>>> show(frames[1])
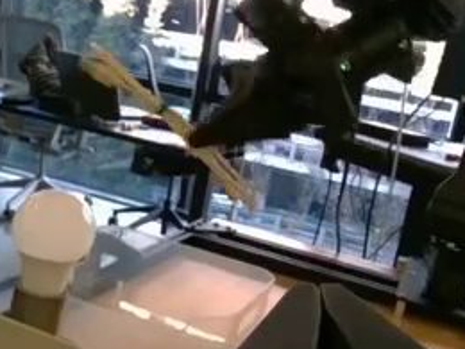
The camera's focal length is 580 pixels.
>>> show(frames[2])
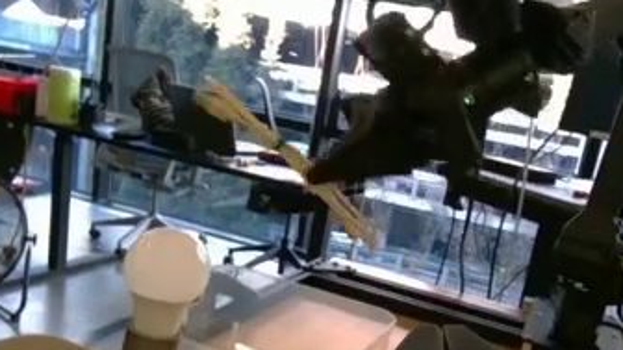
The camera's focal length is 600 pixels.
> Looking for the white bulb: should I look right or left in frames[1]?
left
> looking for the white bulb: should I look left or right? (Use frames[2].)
left
